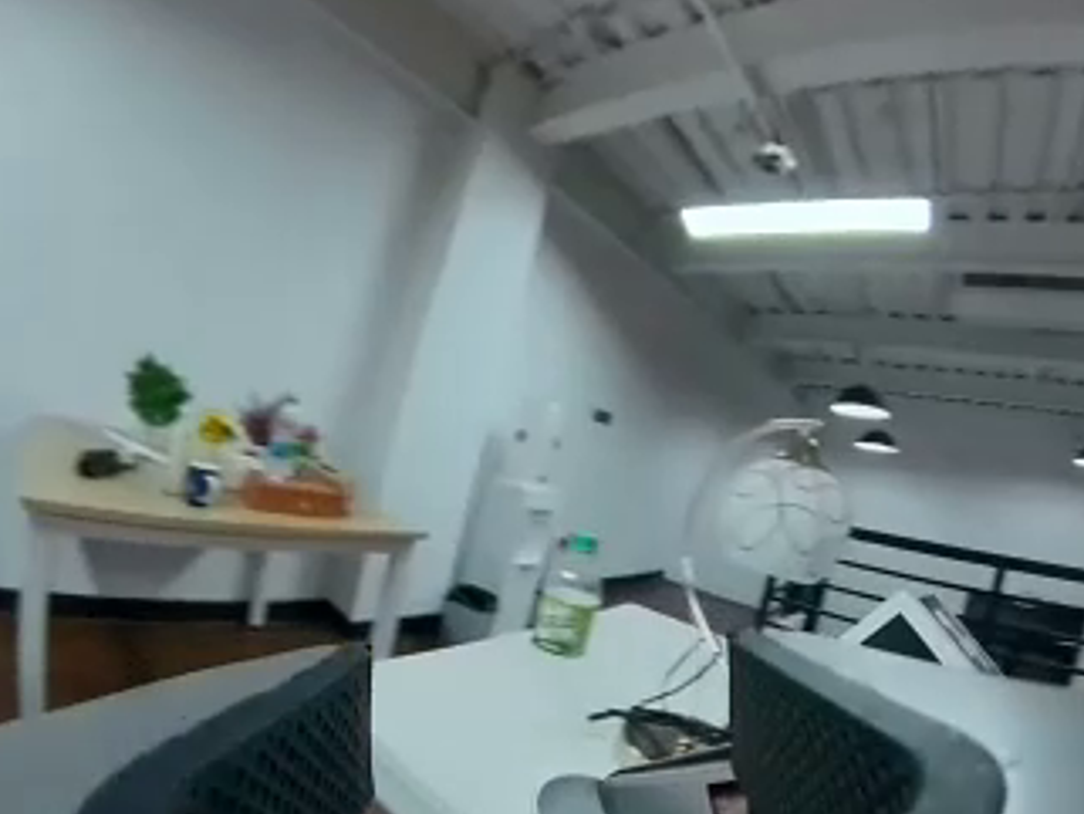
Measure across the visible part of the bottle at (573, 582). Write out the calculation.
Real span ≈ 12.8 cm
Endpoints: (554, 654), (586, 537)
Span in the image = √((586 - 554)² + (654 - 537)²) = 121 px
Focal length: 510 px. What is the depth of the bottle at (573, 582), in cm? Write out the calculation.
Distance from the camera = focal length × real span / span in the image = 510 × 12.8 / 121 = 54.0 cm
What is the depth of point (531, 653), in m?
0.74
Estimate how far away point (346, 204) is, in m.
2.16
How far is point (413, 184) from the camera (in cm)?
240.9
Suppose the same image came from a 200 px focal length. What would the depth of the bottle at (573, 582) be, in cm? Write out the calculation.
Distance from the camera = focal length × real span / span in the image = 200 × 12.8 / 121 = 21.2 cm
